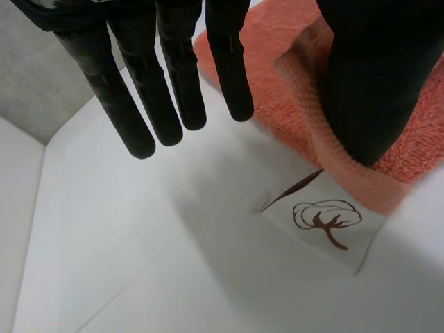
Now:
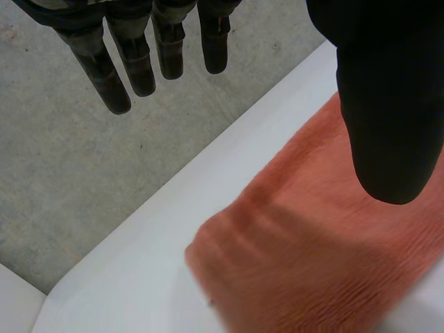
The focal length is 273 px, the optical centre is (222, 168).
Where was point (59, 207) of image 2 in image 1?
[42, 59]
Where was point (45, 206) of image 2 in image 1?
[27, 57]
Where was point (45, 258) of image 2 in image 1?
[37, 112]
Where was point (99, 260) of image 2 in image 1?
[94, 111]
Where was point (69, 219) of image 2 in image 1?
[55, 73]
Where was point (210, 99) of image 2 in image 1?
out of view
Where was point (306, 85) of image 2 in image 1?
out of view
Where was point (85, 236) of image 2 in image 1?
[74, 92]
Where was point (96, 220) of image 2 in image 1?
[83, 77]
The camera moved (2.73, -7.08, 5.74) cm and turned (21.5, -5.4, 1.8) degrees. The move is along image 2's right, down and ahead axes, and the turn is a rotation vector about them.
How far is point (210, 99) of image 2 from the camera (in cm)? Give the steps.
Same point in image 1: out of view, so can't triangulate
Estimated depth ≈ 65.5 cm
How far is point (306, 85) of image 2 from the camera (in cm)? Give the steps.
Same point in image 1: out of view, so can't triangulate
Estimated depth ≈ 57.4 cm
